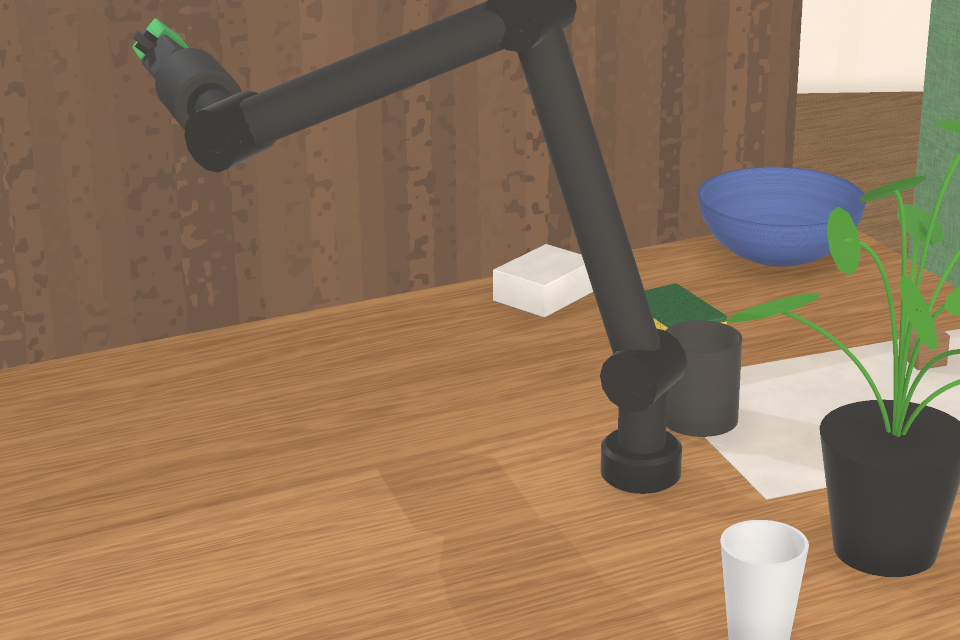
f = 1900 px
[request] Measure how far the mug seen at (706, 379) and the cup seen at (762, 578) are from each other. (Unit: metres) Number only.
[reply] 0.37
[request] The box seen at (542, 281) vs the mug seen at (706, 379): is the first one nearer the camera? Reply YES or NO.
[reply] NO
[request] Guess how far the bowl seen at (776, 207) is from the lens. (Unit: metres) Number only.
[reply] 2.30
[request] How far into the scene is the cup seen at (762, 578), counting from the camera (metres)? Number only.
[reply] 1.46
